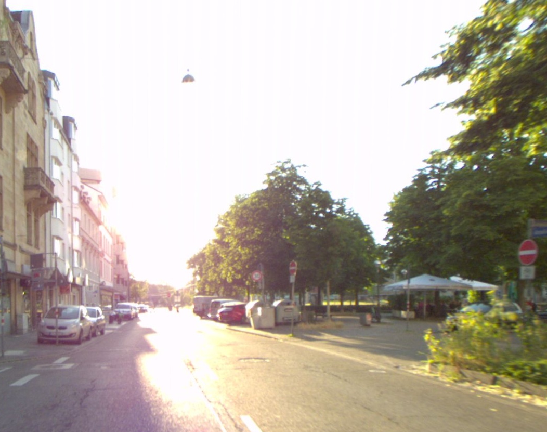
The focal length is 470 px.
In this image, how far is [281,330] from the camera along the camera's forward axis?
80.2 feet

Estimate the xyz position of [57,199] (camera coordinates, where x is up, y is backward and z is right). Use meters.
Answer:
(1.42, -31.68, -15.13)

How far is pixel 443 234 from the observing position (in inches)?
1327

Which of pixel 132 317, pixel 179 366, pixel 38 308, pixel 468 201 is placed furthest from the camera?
pixel 132 317

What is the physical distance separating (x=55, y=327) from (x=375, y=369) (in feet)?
38.7

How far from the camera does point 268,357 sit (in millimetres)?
13817

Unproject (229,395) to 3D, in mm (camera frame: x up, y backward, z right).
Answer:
(-3111, -7951, -756)

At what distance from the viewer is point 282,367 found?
11870mm

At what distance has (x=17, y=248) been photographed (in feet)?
72.7

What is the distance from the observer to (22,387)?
8263 millimetres

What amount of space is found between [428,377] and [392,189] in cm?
6268

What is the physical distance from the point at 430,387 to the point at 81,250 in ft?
117

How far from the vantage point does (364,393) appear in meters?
8.51

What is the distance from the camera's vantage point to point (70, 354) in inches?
560

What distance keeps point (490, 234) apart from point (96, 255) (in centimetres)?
3925

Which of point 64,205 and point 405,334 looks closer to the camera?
point 405,334

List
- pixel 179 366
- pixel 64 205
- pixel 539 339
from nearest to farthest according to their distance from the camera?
pixel 539 339 → pixel 179 366 → pixel 64 205

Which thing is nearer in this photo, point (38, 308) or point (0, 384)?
point (0, 384)

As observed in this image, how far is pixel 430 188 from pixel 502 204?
773cm

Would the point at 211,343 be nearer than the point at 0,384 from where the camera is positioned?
No

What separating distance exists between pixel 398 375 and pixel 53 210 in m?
24.1

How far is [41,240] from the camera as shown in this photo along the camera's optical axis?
27521 mm

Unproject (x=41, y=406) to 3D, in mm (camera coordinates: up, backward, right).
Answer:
(-3005, -6619, -3677)
